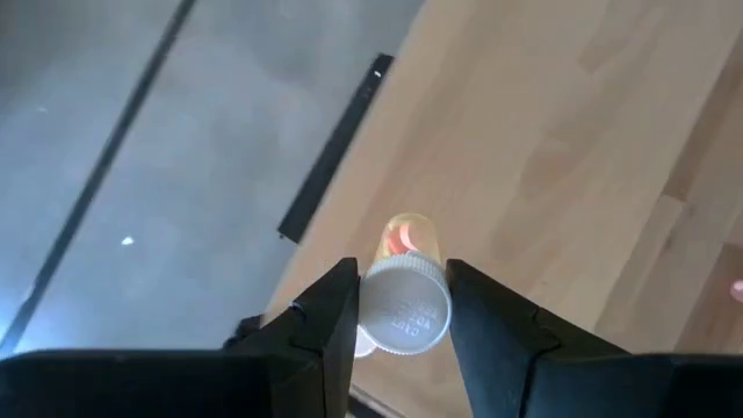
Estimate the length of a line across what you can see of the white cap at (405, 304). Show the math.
Real size ≈ 2.5 cm
Endpoints: (405, 254), (405, 354)
Size in the image = 354 − 254 = 100 px
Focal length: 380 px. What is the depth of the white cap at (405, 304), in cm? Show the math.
Depth = focal length × real size / size in the image = 380 × 2.5 / 100 = 9.5 cm
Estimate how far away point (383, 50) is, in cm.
129.6
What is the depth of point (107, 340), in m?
1.400
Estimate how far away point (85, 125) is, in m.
1.556
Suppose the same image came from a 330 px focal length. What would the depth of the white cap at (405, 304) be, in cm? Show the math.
Depth = focal length × real size / size in the image = 330 × 2.5 / 100 = 8.2 cm
